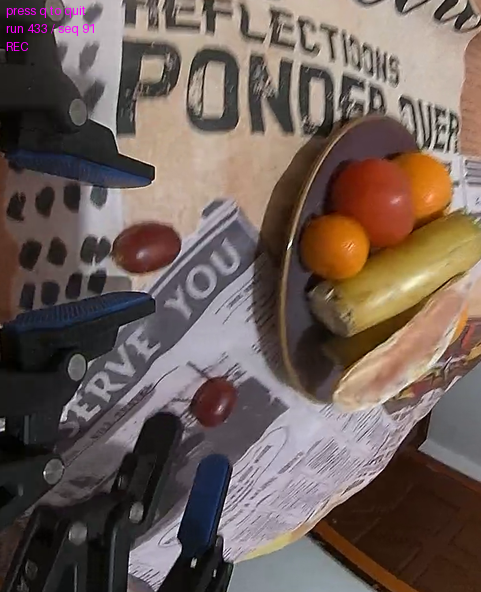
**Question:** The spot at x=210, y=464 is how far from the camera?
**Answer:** about 17.5 cm

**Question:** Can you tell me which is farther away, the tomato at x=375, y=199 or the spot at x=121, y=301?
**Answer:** the tomato at x=375, y=199

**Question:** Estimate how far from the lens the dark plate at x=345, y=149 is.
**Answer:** about 17.2 cm

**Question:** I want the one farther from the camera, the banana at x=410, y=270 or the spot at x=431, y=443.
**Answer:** the spot at x=431, y=443

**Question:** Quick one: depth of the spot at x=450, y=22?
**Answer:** about 20.4 cm

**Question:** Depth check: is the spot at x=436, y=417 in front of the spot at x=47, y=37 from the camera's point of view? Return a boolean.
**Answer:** false

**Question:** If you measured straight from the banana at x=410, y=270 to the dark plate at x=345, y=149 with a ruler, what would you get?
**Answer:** about 7.4 cm

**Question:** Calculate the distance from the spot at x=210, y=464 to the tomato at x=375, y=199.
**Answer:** about 16.2 cm

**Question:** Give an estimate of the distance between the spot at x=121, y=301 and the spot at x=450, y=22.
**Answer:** about 34.7 cm

